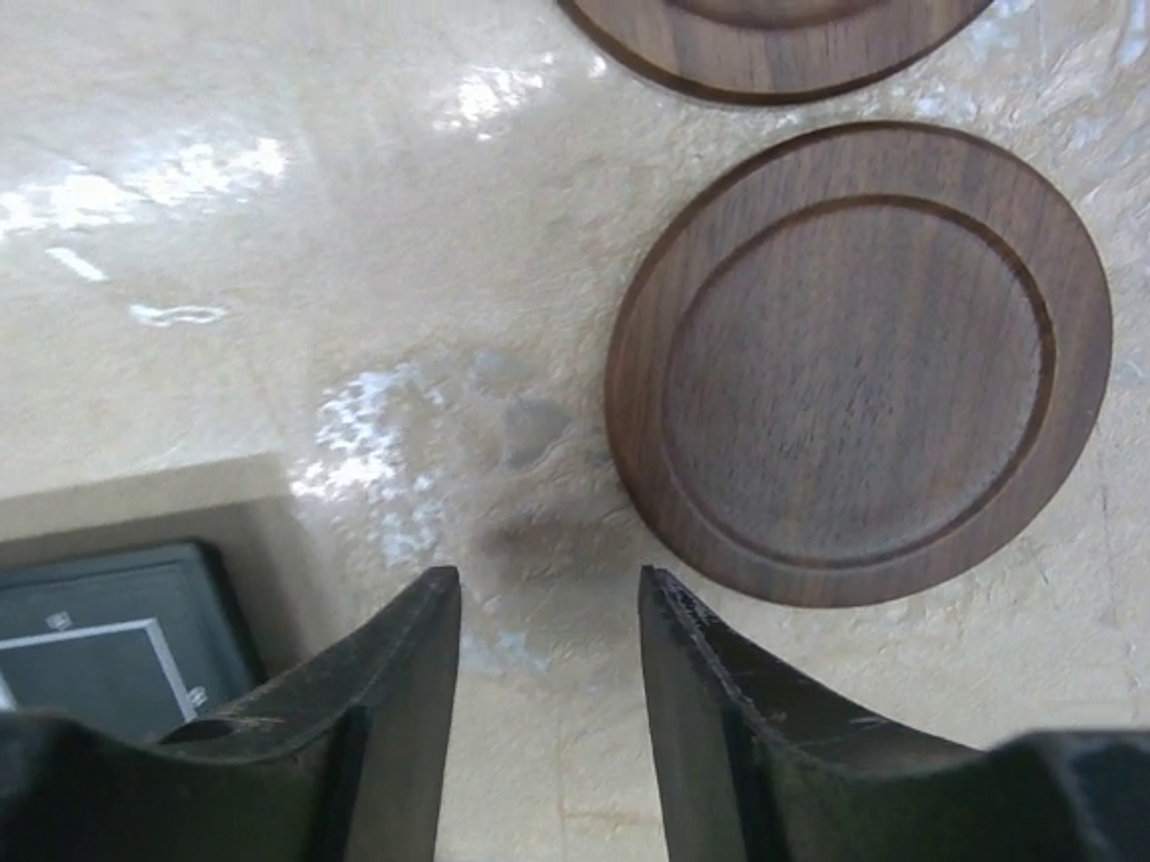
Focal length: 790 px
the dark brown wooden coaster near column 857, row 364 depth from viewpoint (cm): 14.0
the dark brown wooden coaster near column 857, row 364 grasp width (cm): 8.9
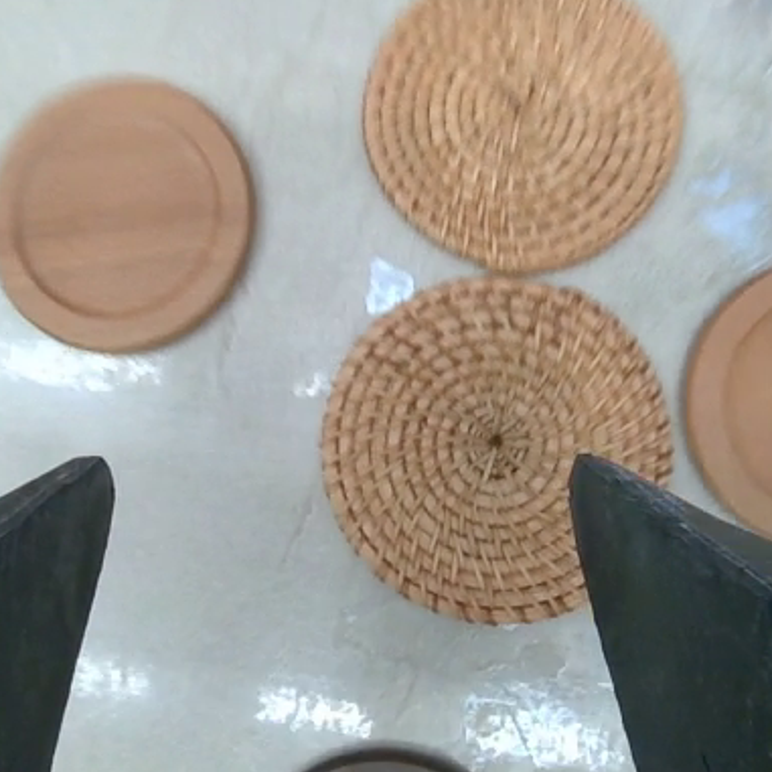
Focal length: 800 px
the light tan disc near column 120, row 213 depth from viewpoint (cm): 26.1
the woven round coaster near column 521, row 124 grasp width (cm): 9.8
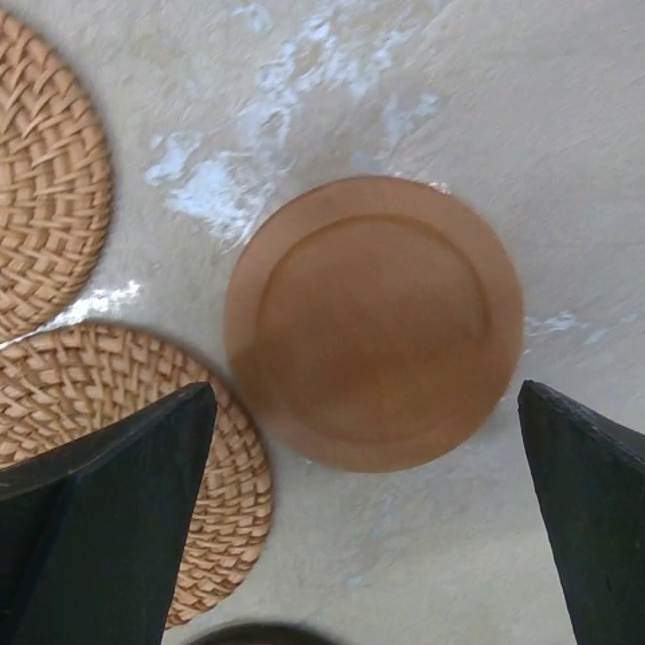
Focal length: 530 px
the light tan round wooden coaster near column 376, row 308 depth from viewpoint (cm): 15.9
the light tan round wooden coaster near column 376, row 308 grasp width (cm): 9.0
